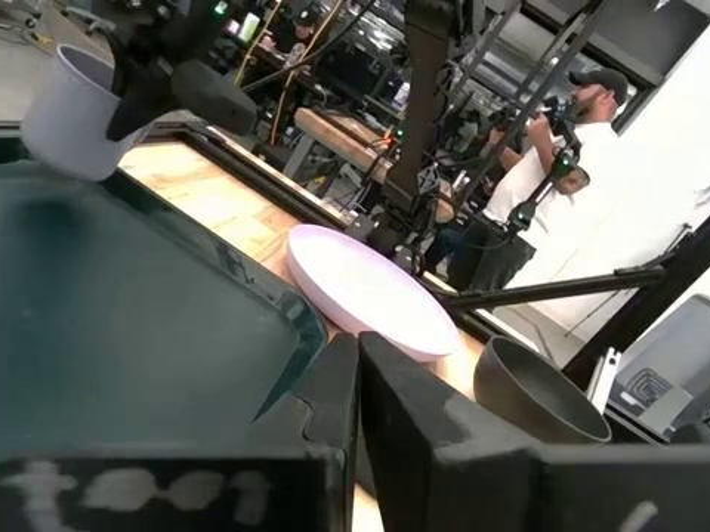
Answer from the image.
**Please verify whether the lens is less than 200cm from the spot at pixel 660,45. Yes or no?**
no

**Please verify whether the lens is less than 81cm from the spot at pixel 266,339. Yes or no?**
yes

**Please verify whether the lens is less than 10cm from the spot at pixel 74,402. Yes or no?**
no

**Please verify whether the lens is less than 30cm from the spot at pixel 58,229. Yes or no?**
no

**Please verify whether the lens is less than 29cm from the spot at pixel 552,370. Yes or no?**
no

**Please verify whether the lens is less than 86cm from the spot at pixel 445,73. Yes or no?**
yes

